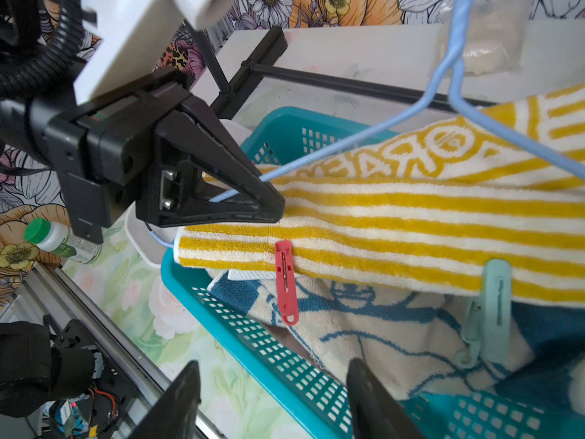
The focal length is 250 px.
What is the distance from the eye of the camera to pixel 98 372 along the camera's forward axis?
1.068 feet

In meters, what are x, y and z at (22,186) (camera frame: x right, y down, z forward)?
(-0.528, -0.061, 0.439)

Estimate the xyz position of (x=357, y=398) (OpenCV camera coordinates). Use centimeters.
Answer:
(2.1, 5.6, 8.2)

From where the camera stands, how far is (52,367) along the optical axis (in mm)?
268

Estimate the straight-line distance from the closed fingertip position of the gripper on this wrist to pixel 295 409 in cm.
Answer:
12.1

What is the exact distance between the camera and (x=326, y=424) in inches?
7.02

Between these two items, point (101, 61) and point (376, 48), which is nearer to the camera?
point (101, 61)

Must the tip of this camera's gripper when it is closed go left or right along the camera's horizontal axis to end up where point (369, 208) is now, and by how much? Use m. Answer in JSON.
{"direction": "right", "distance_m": 0.064}

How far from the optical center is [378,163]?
23.4 cm

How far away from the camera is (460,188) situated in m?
0.178

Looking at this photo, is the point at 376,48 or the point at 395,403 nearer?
the point at 395,403

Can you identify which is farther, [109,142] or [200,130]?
[200,130]

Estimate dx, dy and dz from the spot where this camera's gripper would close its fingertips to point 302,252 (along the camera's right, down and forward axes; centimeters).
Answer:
(1.4, -3.0, 9.4)

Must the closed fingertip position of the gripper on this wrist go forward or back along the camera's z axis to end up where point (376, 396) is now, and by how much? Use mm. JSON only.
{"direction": "back", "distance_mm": 20}

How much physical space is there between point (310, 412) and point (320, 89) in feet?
1.580

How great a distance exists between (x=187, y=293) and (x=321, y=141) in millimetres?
238

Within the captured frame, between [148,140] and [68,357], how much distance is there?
358 millimetres

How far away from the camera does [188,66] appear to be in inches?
26.79

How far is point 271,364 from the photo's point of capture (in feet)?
0.689

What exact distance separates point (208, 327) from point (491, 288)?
0.221m

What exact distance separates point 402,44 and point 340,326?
0.498 m

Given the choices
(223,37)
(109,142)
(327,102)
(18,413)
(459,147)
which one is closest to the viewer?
(109,142)

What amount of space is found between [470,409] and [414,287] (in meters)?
0.136

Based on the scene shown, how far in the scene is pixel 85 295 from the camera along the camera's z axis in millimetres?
414

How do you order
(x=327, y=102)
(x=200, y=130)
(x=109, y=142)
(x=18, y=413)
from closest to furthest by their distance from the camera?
1. (x=109, y=142)
2. (x=200, y=130)
3. (x=18, y=413)
4. (x=327, y=102)

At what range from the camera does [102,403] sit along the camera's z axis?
30.6cm

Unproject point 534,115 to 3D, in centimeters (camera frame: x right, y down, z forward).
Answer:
(17.5, -7.0, 19.8)
